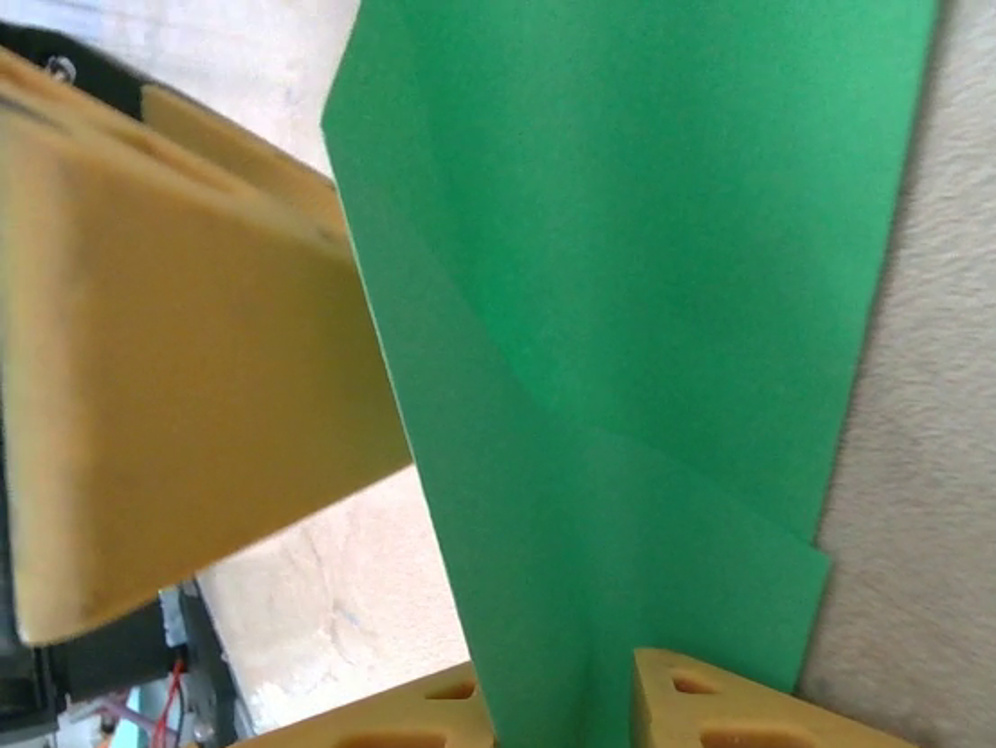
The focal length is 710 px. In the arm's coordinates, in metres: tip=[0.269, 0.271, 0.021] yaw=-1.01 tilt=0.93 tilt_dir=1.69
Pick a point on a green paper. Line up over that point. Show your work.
Green paper: at (618, 206)
Going straight down, the gripper lands at: (577, 684)
Gap right in the image ≈ 0.005 m
Gap up in the image ≈ 0.061 m
Image right, in the arm's axes = (cos(yaw), sin(yaw)) = (cos(-1.01), sin(-1.01)) = (0.532, -0.847)
Image up, in the arm's axes = (-sin(yaw), cos(yaw)) = (0.847, 0.532)
Move = gap right × image right + gap up × image up = 0.005 × (0.532, -0.847) + 0.061 × (0.847, 0.532) = (0.054, 0.028) m
Goal = tip + move = (0.269, 0.271) + (0.054, 0.028) = (0.323, 0.299) m
Distance to move = √(0.054² + 0.028²) = 0.061 m
Lined up before the move (within 0.02 m)? 0.061 ≥ 0.02, so no
